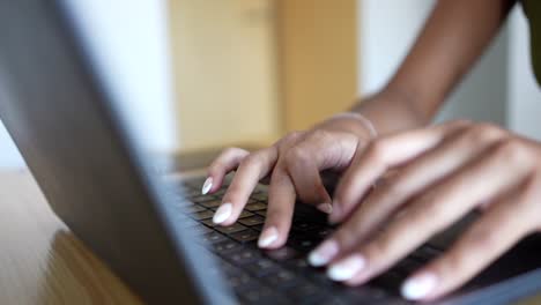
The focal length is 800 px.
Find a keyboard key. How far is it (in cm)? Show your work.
Pixel: (305, 292)
Opposite edges: (287, 292), (324, 294)
Size in pixels = √((324 − 287)² + (294 − 292)²) = 37 px
Real size ≈ 1.5 cm
Distance from the camera = focal length × real size ÷ size in pixels = 800 × 1.5 ÷ 37 = 32.4 cm
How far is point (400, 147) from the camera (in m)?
0.394
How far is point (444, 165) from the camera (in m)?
0.377
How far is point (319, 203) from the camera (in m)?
0.458
